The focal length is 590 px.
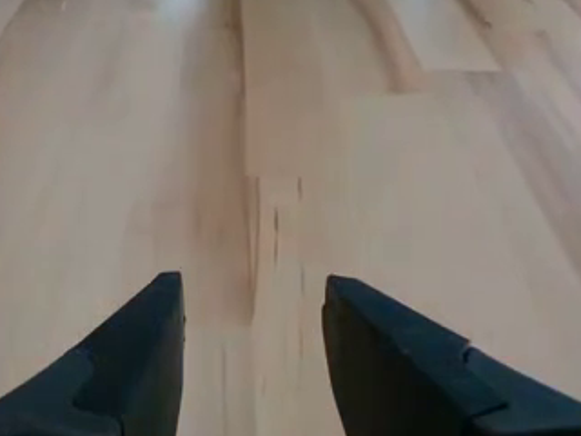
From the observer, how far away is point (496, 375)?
7.3 cm

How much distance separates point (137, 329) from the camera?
78 millimetres

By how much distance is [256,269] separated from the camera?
0.672 feet

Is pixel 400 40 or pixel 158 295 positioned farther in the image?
pixel 400 40

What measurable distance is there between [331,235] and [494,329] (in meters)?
0.061

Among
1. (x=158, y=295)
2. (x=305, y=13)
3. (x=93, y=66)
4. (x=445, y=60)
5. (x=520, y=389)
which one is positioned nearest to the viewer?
(x=520, y=389)

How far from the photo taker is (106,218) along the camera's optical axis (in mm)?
215

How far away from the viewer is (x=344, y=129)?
27.1cm

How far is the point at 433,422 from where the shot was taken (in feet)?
0.233

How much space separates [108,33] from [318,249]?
0.195 metres

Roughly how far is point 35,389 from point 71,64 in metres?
0.268

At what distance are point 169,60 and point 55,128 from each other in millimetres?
79

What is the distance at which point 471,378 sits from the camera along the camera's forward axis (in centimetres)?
7.1

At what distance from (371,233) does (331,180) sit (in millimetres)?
32

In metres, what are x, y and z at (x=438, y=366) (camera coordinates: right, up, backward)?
(0.017, -0.018, -0.074)

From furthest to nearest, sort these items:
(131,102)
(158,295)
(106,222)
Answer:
(131,102), (106,222), (158,295)

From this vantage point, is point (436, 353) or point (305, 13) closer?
point (436, 353)

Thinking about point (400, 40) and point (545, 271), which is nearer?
point (545, 271)

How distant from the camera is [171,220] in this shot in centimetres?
21.8

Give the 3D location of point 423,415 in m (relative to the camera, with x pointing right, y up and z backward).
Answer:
(0.015, -0.023, -0.073)

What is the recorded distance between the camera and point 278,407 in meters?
0.169

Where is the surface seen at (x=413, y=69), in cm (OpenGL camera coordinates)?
(6.3, 7.8, -31.7)

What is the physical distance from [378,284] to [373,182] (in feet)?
0.176
